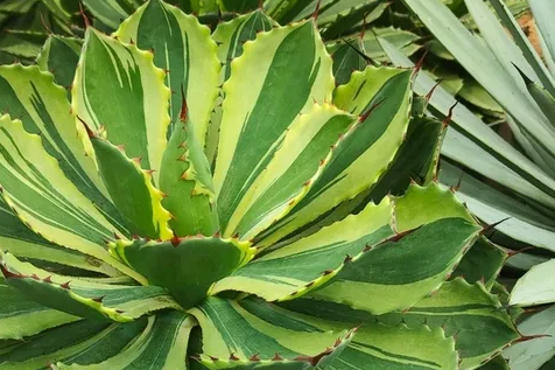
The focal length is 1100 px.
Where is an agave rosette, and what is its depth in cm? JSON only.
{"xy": [195, 343], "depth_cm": 93.8}
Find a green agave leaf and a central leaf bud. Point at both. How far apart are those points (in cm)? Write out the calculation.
Green agave leaf: pixel (265, 105), depth ≈ 97.9 cm
Central leaf bud: pixel (184, 263), depth ≈ 85.3 cm
Offset in the image plane ≈ 16.0 cm
Depth offset = 97.9 - 85.3 = 12.6 cm
Straight-line distance = √(offset in the image plane² + depth offset²) = √(16.0² + 12.6²) = 20.4 cm
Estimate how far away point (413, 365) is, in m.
0.892
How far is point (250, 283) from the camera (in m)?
0.904
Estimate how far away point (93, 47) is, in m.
0.950
